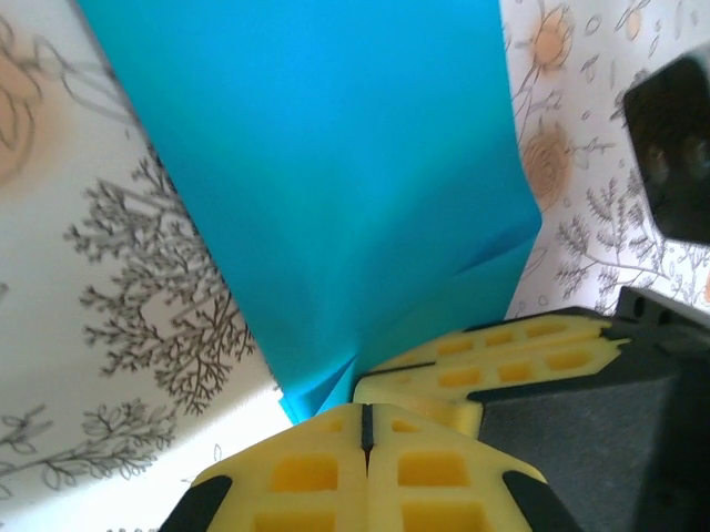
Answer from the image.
If the hand keeps moving straight where it points, how far until the fingertips are level with the teal paper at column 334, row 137 (cm)?
Answer:
2.7 cm
How big is the sideways gap from the hand to the teal paper, and which way (cm)?
Answer:
left by 0.7 cm
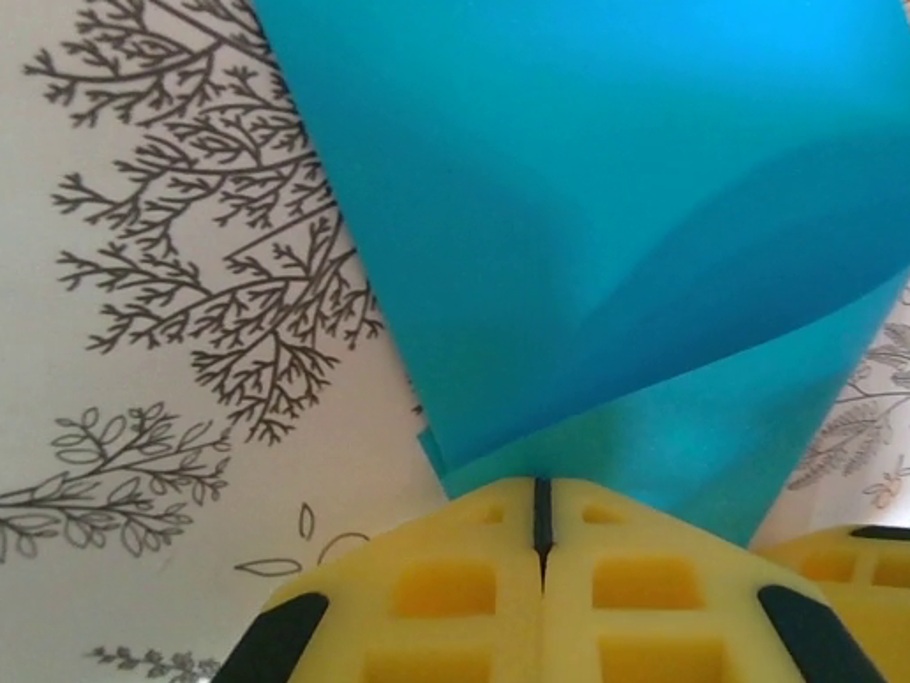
If the hand keeps moving straight where it points, how far until the fingertips are level with the teal paper at column 607, row 78 (cm)?
Answer:
2.1 cm
How big is the sideways gap from the hand to the teal paper at column 607, row 78, and which way (cm)?
Answer:
right by 0.8 cm
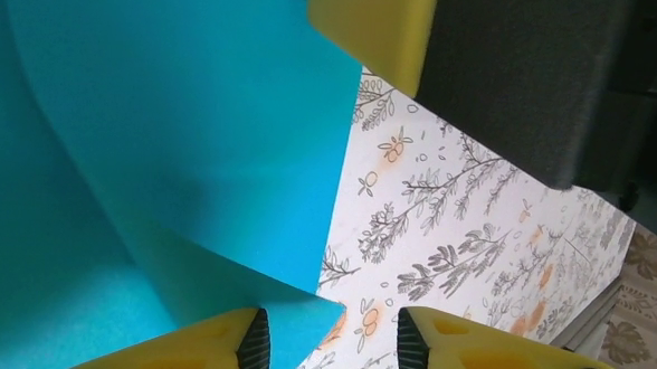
If the hand keeps moving straight where it points, how far until the fingertips are level with the teal paper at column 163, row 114 (cm)?
Answer:
2.4 cm
How big is the sideways gap from the hand to the teal paper, and which way?
[A] right by 3.9 cm
[B] left by 3.9 cm
Answer:
B
